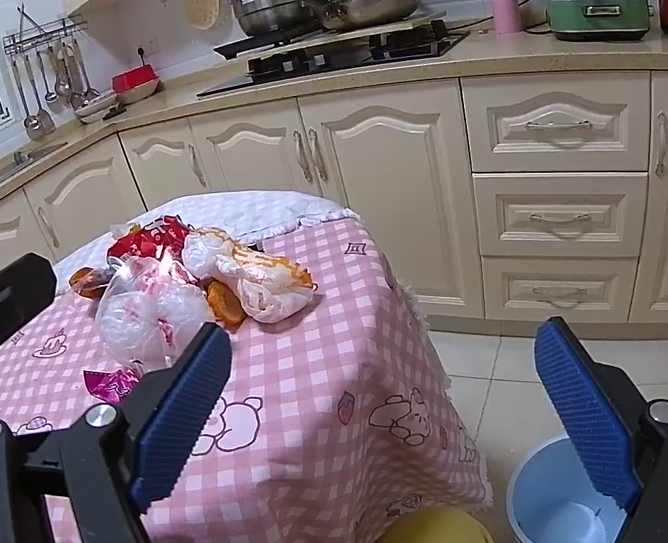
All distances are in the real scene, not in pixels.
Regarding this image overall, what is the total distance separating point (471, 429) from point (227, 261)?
85.4 cm

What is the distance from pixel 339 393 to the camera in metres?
0.305

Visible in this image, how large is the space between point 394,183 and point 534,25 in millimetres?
673

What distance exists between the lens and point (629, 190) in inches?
30.64

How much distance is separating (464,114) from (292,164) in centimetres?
48.0

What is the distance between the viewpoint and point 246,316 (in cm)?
40.2

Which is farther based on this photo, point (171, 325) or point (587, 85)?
point (587, 85)

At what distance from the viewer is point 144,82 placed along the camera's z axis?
5.946 ft

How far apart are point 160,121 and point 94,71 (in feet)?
3.095

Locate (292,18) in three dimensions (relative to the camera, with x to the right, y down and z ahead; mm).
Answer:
(-143, -754, 1168)

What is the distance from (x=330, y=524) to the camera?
308 mm

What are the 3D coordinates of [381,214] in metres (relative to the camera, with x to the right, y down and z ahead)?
(0.122, -0.146, 1.109)

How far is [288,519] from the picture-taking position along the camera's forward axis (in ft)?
0.894

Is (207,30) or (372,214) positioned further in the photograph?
(207,30)

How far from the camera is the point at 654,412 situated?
0.219ft

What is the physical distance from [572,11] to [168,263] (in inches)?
36.00

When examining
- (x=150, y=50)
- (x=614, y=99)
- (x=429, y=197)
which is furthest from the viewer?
(x=150, y=50)

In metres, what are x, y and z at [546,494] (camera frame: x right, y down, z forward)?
(0.392, 0.455, 0.708)

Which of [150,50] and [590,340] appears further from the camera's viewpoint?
[150,50]

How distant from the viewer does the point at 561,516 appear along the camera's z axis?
71.3 centimetres

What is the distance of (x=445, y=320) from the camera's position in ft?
4.098

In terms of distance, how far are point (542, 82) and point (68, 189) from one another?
1414 mm

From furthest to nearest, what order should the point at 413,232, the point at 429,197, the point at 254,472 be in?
the point at 413,232 → the point at 429,197 → the point at 254,472
